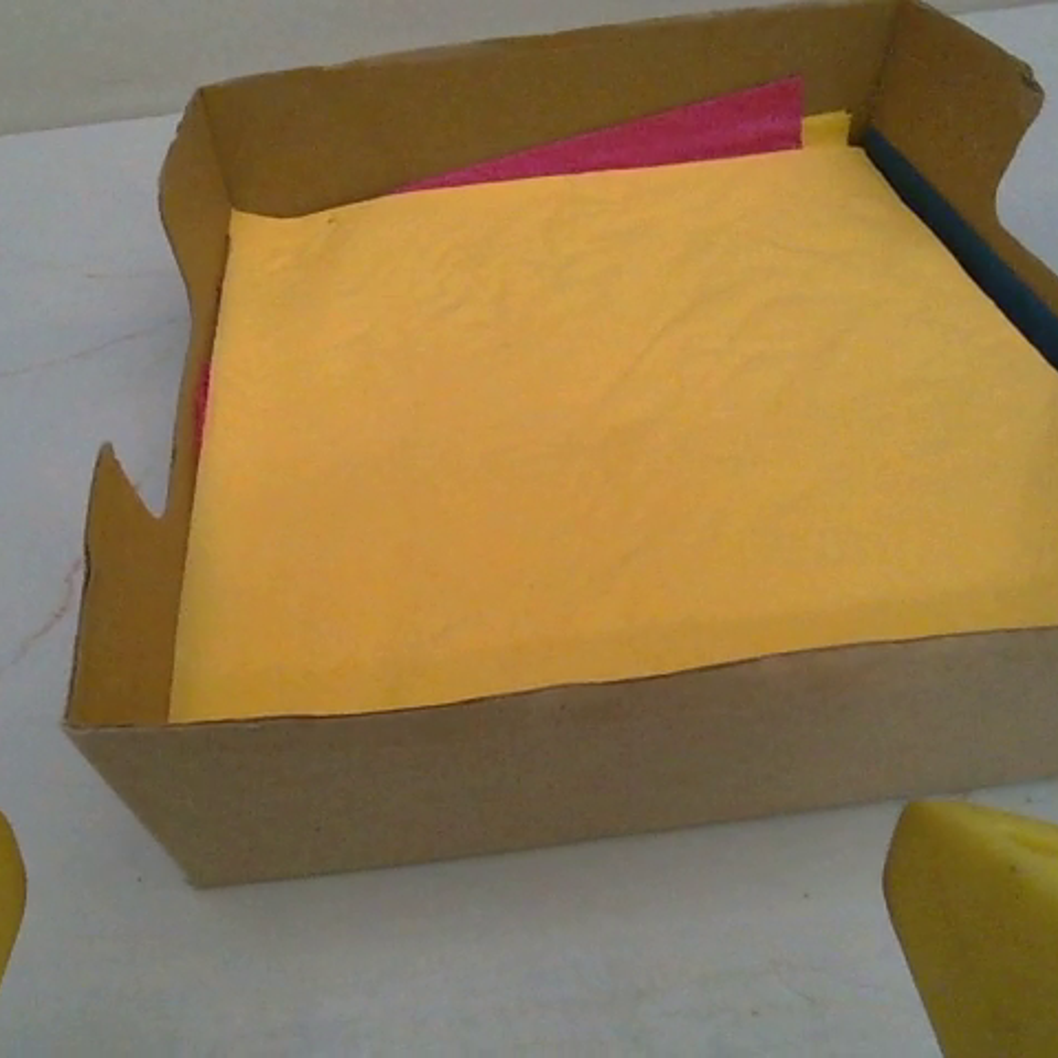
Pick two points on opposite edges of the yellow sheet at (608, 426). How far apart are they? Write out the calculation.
True size ~ 20.0 cm
Edge pixels: (199, 476), (1052, 372)
Apparent size = sqrt((1052 - 199)**2 + (476 - 372)**2) = 859 px
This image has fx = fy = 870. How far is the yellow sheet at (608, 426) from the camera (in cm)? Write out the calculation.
Distance = focal length * true size / apparent size = 870 * 20.0 / 859 = 20.3 cm
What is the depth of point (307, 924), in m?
0.149
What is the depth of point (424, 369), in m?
0.221
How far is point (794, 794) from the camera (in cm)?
14.2
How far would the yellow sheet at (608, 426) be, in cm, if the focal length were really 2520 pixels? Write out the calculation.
Distance = focal length * true size / apparent size = 2520 * 20.0 / 859 = 58.7 cm
